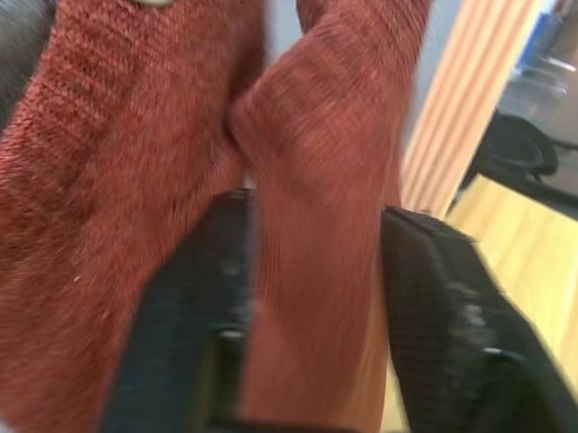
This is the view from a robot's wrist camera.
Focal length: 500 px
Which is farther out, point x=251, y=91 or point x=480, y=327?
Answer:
Point x=251, y=91
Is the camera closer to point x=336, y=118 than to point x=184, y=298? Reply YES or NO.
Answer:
NO
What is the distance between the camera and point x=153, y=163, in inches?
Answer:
Roughly 3.5 inches
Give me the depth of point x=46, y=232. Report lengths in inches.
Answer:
Roughly 3.3 inches
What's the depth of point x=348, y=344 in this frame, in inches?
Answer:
Roughly 4.0 inches
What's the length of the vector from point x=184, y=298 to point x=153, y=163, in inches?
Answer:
Roughly 1.3 inches
